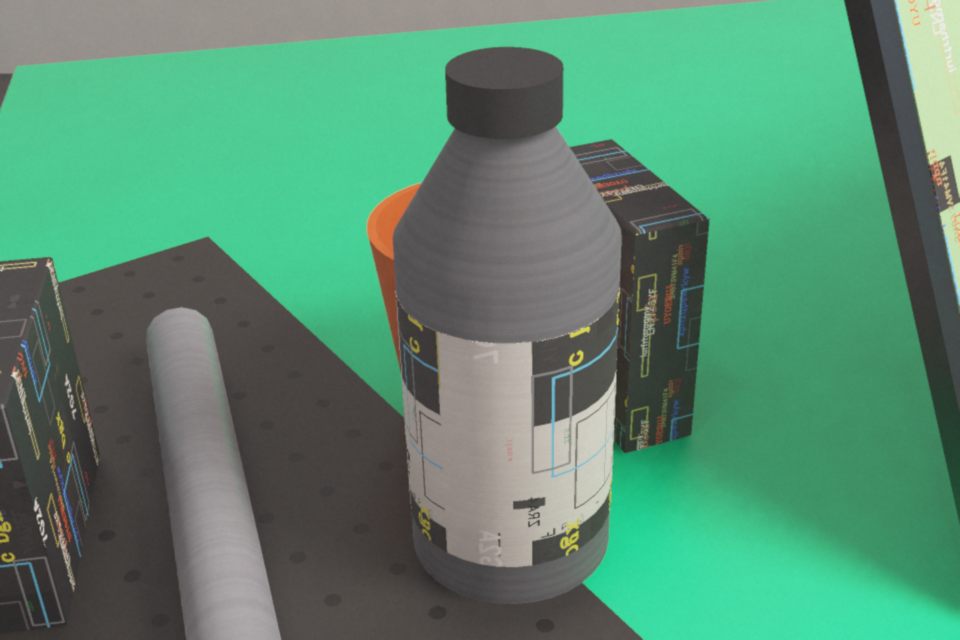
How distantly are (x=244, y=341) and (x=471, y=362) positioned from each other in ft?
0.63

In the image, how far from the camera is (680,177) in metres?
0.61

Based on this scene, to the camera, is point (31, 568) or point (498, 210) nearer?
point (498, 210)

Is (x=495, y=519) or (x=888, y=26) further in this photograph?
(x=495, y=519)

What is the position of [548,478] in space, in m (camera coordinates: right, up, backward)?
(0.019, -0.044, -0.342)

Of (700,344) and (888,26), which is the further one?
(700,344)

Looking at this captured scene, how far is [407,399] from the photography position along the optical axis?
1.146ft

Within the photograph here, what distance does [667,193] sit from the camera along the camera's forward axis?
0.40 metres

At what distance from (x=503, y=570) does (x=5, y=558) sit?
0.14m

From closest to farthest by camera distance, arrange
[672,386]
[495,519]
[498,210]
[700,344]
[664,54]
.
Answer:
1. [498,210]
2. [495,519]
3. [672,386]
4. [700,344]
5. [664,54]

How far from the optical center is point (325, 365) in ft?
1.56

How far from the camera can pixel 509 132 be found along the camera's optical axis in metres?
0.30

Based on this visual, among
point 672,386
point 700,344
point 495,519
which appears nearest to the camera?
point 495,519

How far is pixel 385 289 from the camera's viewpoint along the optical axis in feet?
1.33

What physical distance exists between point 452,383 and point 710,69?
46.7cm

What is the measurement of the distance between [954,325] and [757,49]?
1.526 feet

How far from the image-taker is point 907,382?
46.0cm

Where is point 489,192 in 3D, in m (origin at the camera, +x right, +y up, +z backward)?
(0.002, 0.032, -0.307)

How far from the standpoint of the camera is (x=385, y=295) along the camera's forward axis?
0.41 m

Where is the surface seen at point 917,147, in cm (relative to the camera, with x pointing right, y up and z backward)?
(11.6, 4.6, -32.4)

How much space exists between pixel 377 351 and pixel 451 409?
15.8 cm

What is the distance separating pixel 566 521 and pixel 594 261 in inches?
3.25

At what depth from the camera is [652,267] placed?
0.39 metres
